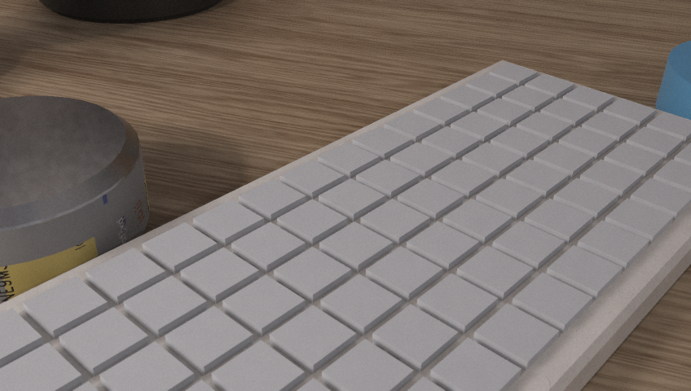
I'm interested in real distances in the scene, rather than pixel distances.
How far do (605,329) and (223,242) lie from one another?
0.114m

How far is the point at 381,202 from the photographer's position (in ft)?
0.820

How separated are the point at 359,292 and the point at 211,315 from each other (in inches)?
1.62

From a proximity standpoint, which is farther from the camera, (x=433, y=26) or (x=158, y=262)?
(x=433, y=26)

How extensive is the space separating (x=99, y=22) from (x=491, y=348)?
1.106 feet

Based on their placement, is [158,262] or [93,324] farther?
[158,262]

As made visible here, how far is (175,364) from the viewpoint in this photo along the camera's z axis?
182mm

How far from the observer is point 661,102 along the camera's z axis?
34.5 centimetres

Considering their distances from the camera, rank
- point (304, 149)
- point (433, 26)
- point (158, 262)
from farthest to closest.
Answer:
point (433, 26), point (304, 149), point (158, 262)

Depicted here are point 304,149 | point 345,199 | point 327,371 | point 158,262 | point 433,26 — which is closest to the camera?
point 327,371

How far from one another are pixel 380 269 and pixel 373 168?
59 mm

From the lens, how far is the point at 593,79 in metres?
0.381

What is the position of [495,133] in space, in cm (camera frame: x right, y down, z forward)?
(6.0, -2.5, 29.4)

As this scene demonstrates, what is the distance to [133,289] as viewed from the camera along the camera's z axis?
20.6 cm

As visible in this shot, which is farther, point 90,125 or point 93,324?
point 90,125

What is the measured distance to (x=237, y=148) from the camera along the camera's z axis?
0.310m

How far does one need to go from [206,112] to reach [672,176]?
7.80 inches

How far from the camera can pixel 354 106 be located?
348mm

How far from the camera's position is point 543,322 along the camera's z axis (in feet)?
0.661

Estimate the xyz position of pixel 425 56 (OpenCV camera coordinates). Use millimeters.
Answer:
(44, -76, 403)

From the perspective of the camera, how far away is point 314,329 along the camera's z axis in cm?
19.3

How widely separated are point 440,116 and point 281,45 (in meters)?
0.143

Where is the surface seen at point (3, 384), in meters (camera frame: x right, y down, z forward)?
(-0.081, 0.045, 0.175)
